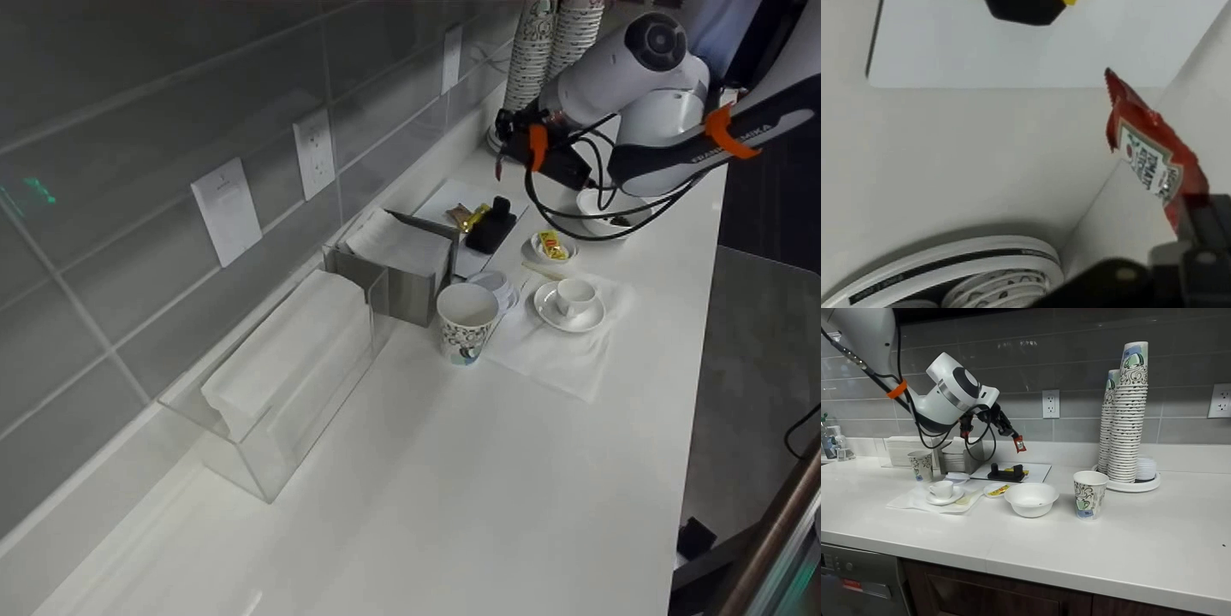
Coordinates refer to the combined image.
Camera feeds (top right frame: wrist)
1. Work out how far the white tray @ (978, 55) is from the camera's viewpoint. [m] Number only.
0.309
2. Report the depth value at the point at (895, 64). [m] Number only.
0.295
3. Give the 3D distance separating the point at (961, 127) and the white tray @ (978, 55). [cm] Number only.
6.1
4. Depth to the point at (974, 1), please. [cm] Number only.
27.9
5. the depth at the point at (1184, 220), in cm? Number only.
15.1
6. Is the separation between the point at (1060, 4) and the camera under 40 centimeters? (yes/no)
yes
